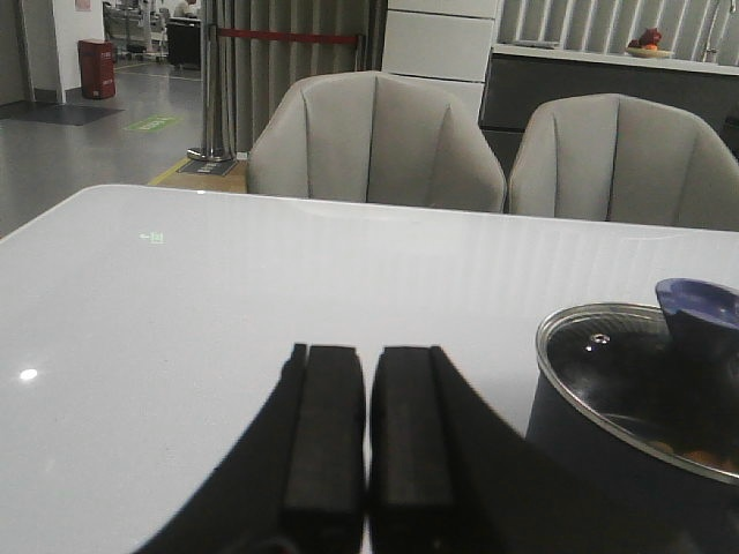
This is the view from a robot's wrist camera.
The distance between the lens and the spot at (665, 479) is 26 centimeters.
The distance between the lens and the spot at (626, 117) is 116 centimeters.
The distance between the lens and the spot at (542, 142) is 111 centimeters.
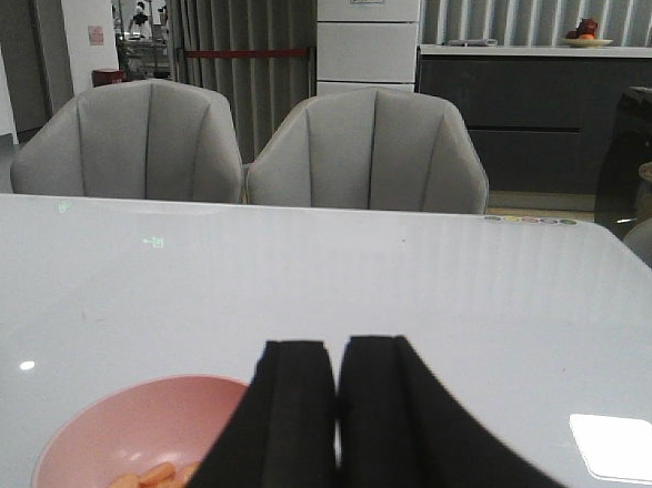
The distance between the lens and the spot at (149, 324) is 54 centimeters.
The distance between the lens and the spot at (608, 252) is 72 centimeters.
The distance between the lens and the spot at (172, 435) is 37 centimeters.
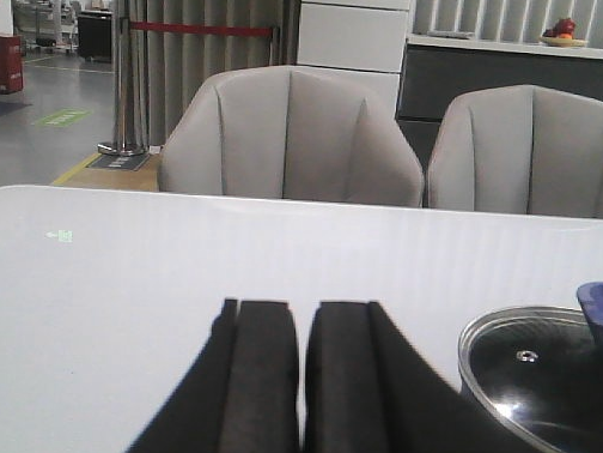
The distance between the lens and the spot at (536, 301) is 63 centimeters.
The distance between the lens and the spot at (299, 435) is 9 centimeters.
The distance between the lens and the spot at (400, 299) is 61 centimeters.
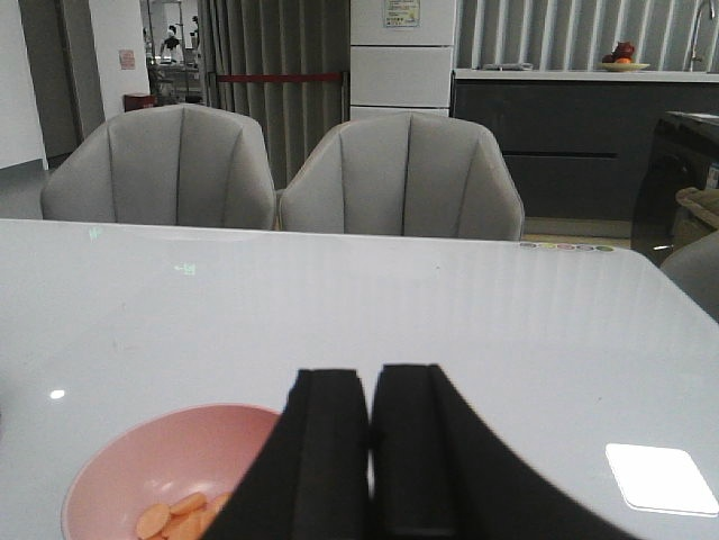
The distance between the lens and the spot at (170, 378) is 49 centimeters.
The distance between the lens and the spot at (361, 145) is 115 centimeters.
The distance between the lens and the spot at (118, 401) is 46 centimeters.
